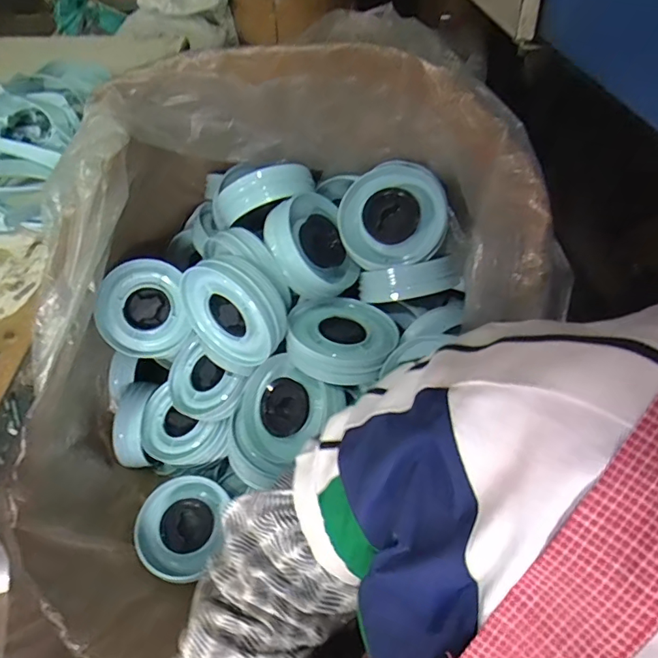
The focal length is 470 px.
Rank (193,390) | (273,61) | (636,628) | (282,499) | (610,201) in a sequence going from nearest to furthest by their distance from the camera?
(636,628)
(282,499)
(273,61)
(193,390)
(610,201)

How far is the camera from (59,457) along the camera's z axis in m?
0.580

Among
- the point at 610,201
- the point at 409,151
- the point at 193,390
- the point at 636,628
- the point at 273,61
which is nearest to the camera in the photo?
the point at 636,628

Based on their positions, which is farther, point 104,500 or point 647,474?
point 104,500

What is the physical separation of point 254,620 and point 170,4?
2809mm

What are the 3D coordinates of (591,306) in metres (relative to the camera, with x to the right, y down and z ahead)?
(0.648, -0.056, 1.156)

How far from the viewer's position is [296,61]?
541 mm

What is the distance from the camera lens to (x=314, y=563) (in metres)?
0.292

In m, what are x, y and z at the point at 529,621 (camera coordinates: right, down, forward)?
(0.073, 0.106, 0.170)

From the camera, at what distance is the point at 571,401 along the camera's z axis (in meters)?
0.160

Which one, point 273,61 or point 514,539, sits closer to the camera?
point 514,539

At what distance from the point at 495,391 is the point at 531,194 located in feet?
1.086

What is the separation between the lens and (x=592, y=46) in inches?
26.38

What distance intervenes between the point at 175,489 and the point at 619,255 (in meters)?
1.352

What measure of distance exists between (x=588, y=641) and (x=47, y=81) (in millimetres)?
1126

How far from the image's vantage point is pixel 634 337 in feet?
0.543

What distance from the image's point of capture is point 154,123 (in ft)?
1.808

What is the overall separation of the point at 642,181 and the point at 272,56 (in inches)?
39.37

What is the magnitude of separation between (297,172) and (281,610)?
0.488m

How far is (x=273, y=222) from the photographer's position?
583mm

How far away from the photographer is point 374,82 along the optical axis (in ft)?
1.711

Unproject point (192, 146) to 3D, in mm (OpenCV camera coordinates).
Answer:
(-171, -229, 587)

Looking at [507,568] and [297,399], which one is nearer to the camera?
[507,568]
